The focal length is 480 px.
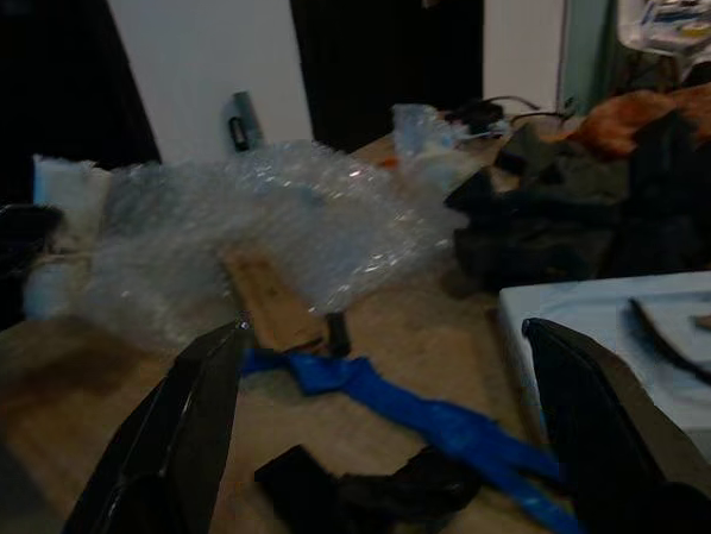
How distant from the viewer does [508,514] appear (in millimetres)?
191

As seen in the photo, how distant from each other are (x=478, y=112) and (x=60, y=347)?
21.48 inches

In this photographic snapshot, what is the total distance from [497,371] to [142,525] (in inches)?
9.19

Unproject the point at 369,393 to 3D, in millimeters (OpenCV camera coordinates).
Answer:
(8, 70, 262)

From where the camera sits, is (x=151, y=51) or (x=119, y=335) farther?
(x=151, y=51)

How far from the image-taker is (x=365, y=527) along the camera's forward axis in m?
0.191

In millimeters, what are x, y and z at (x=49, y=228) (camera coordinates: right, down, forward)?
(-137, -17, 207)

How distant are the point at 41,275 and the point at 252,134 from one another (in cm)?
70.5

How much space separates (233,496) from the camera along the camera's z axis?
0.726 feet

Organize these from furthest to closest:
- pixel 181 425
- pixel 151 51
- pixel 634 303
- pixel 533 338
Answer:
pixel 151 51 > pixel 634 303 > pixel 533 338 > pixel 181 425

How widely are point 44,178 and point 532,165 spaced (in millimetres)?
299

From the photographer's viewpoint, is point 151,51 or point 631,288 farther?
point 151,51

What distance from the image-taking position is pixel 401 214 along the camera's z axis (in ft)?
1.046

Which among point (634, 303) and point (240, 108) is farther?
point (240, 108)

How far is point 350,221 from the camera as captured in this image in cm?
30.9

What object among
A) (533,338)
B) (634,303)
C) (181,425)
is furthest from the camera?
(634,303)

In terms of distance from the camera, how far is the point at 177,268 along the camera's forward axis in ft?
1.023

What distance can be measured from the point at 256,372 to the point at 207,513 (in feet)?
0.733

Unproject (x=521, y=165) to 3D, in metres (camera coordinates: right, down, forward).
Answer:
(0.113, -0.069, 0.320)

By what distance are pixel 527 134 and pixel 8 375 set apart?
15.36 inches

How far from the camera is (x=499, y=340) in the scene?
29.2 cm

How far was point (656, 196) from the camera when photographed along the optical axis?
292 mm

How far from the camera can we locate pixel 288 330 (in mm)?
293
